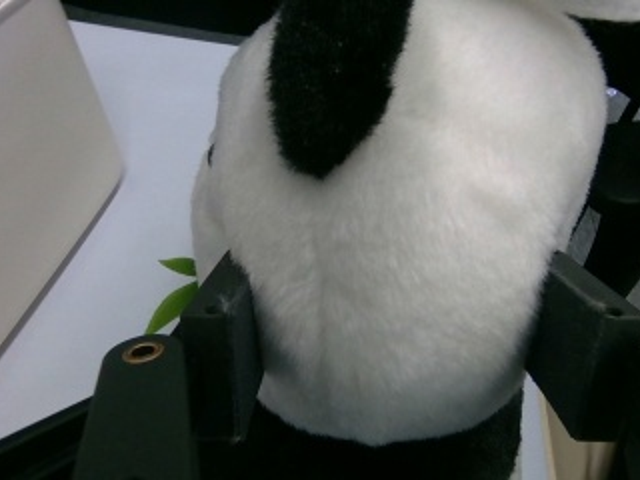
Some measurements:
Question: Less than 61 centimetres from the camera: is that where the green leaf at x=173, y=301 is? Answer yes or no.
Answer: yes

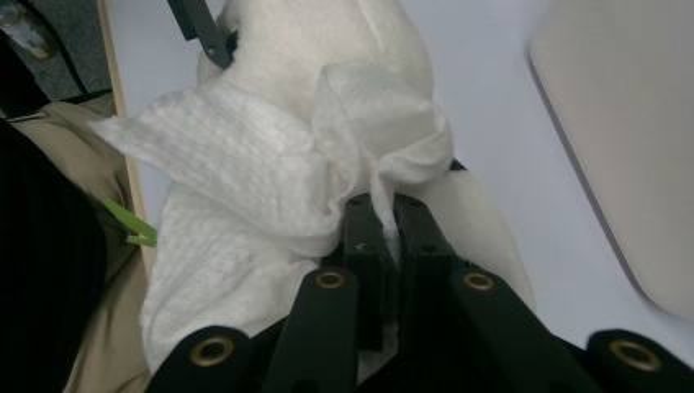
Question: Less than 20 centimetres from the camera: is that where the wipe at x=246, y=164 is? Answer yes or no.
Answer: yes

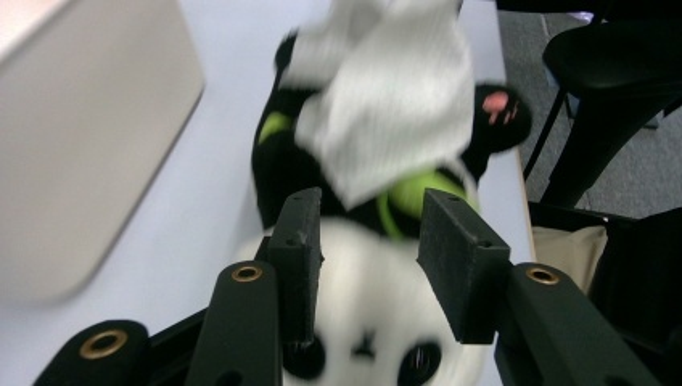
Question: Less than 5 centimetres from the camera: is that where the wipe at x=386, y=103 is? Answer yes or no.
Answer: no

